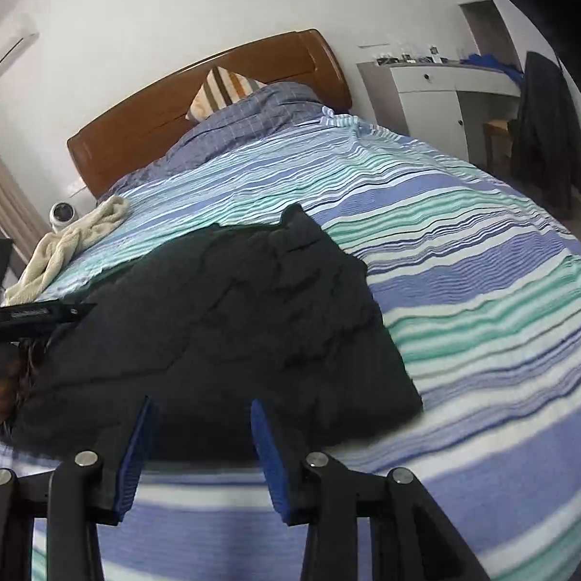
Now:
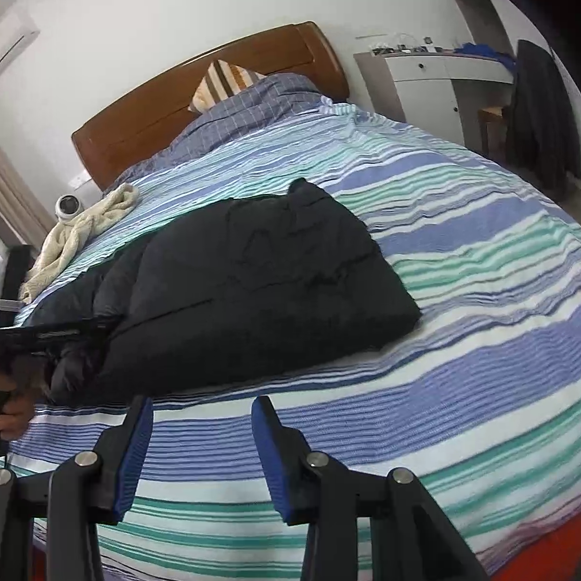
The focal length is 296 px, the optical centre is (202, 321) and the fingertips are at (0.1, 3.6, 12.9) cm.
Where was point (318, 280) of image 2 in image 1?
[301, 360]
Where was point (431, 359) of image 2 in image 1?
[427, 465]
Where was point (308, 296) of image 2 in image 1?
[288, 375]
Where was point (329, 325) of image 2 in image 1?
[311, 417]
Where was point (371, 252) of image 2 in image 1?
[368, 323]
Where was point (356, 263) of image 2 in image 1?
[349, 335]
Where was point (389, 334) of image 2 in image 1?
[382, 421]
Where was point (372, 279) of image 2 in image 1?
[367, 358]
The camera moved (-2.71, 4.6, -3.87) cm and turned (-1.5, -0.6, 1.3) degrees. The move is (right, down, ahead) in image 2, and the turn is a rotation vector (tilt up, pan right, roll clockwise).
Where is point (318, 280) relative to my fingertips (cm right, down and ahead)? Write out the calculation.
Match in image 1: (301, 360)
Lens distortion: small
With the camera's turn undone = (301, 360) rotated by (1.5, 0.6, -1.3) degrees = (305, 350)
Parallax in y = 350 - 280 = 70 px
Pixels from centre = 350 - 321 = 29 px
Depth = (focal length * move down - pixels from centre * move ahead) / parallax = (296 * 4.6 - 29 * (-3.87)) / 70 = (1361.6 - (-112.23)) / 70 = 1473.83 / 70 = 21.1 cm
Right of the camera: about 8.7 cm
Down from the camera: about -3.1 cm
From the fingertips = (right, down, depth) - fingertips = (8.7, -3.1, 21.1) - (0.1, 3.6, 12.9) = (8.6, -6.7, 8.2) cm
If I closed now, would that point be between the fingertips? no
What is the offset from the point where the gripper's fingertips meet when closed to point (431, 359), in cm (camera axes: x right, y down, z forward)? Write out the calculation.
Match in image 1: (427, 465)
Lens distortion: too large to triangulate
Depth: about 15.1 cm
Right of the camera: about 15.1 cm
Down from the camera: about 2.5 cm
From the fingertips = (right, down, depth) - fingertips = (15.1, 2.5, 15.1) - (0.1, 3.6, 12.9) = (15.0, -1.1, 2.2) cm
If I closed now, would that point be between the fingertips? no
